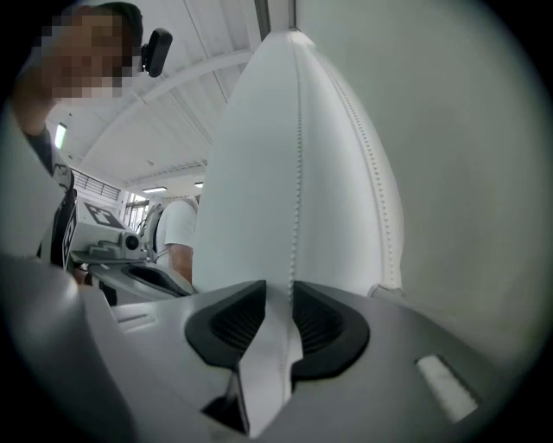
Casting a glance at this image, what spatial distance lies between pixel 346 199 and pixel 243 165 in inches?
4.56

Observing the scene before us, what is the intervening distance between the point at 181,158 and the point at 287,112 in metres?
3.465

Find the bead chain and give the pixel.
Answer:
[298,174]

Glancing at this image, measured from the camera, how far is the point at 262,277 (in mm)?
117

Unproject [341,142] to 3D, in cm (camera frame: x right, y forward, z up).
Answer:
(7.5, 13.1, 8.9)

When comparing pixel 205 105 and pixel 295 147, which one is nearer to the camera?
pixel 295 147

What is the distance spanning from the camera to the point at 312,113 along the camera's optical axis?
14.1 centimetres

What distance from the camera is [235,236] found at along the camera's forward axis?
12.6cm

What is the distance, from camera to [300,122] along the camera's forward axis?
0.460 feet

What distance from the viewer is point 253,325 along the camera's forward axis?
0.278ft

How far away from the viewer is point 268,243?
0.122 metres

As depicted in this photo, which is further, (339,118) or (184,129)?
(184,129)

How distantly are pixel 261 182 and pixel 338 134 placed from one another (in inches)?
4.35

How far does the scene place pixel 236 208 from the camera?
130mm

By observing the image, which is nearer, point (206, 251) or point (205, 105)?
point (206, 251)

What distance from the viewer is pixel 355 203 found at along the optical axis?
0.389 feet

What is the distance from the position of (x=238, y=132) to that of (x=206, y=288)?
0.613ft

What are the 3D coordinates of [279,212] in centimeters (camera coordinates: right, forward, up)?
(0.2, 12.6, 0.6)
